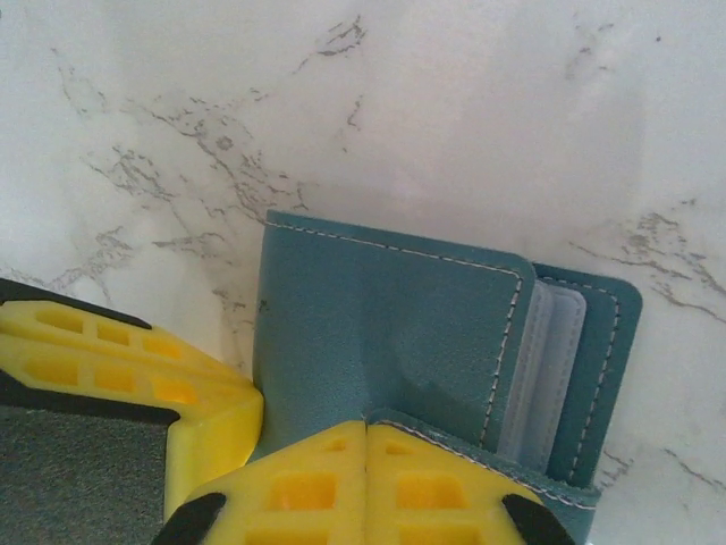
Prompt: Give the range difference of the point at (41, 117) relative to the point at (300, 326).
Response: The point at (41, 117) is farther by 49 mm.

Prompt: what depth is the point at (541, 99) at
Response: Maybe 96 mm.

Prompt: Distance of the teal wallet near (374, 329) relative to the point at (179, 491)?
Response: 52 mm

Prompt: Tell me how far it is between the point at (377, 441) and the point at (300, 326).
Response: About 42 mm apart.

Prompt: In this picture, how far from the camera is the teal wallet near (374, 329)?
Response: Close to 105 mm.

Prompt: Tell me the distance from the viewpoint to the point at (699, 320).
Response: Maybe 87 mm.

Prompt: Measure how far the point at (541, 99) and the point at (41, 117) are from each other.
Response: ~173 mm

